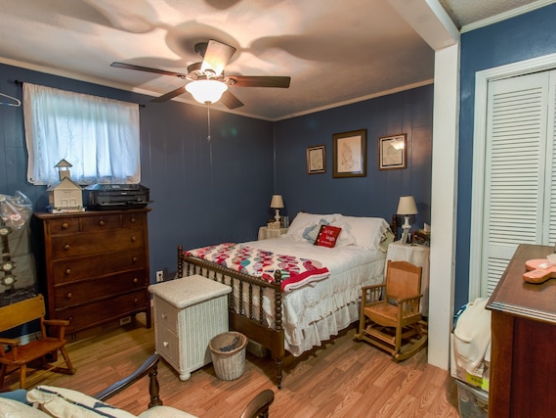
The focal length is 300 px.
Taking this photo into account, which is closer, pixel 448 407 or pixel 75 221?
pixel 448 407

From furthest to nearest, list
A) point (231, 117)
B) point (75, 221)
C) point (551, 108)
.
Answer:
point (231, 117) > point (75, 221) > point (551, 108)

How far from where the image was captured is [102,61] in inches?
102

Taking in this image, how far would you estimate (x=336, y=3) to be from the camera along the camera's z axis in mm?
1841

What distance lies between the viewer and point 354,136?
12.8 ft

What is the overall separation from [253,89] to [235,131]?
951 millimetres

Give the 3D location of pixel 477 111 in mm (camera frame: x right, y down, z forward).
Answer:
(1354, -665, 2112)

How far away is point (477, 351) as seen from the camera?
61.0 inches

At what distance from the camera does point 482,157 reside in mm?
2114

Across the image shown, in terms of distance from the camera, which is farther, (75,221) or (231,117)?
(231,117)

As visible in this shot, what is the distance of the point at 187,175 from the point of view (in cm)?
380

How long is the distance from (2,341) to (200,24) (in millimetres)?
2487

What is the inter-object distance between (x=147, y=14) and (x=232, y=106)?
3.16 ft

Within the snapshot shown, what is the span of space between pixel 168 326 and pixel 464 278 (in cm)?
220

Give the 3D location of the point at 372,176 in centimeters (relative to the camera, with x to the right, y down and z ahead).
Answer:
(116, -40, 378)

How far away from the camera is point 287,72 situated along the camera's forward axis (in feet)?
9.63

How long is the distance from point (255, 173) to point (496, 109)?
3103 mm

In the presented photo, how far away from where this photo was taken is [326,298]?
2518 mm

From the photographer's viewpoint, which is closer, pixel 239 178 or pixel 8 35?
pixel 8 35

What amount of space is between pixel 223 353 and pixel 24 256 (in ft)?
5.91

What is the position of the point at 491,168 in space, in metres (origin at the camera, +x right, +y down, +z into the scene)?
(1.46, -0.27, 2.13)

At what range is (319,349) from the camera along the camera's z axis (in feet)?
8.62

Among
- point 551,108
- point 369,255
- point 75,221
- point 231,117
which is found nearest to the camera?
point 551,108
